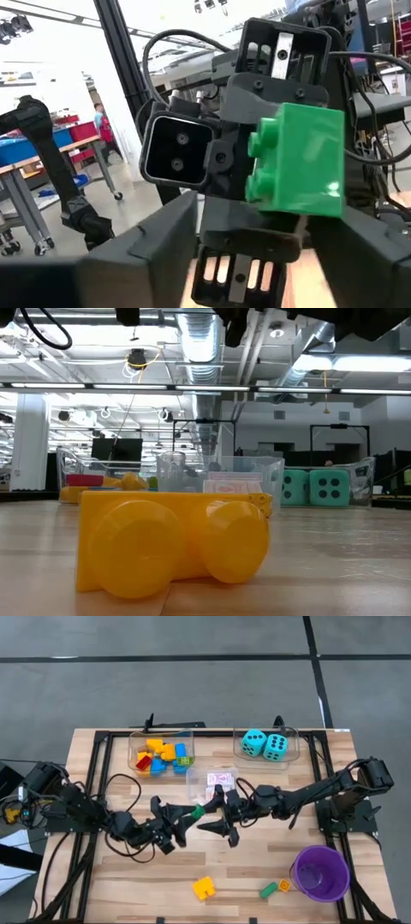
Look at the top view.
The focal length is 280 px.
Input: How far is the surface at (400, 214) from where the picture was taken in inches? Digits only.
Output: 18.9
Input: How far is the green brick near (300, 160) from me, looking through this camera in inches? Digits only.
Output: 3.2
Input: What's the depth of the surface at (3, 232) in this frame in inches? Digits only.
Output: 111.4
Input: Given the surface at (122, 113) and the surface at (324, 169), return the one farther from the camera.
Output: surface at (122, 113)
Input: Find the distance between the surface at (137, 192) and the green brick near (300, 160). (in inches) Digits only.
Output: 159.6
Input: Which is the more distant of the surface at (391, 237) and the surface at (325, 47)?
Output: surface at (325, 47)
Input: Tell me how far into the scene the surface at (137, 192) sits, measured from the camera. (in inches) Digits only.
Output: 156.8
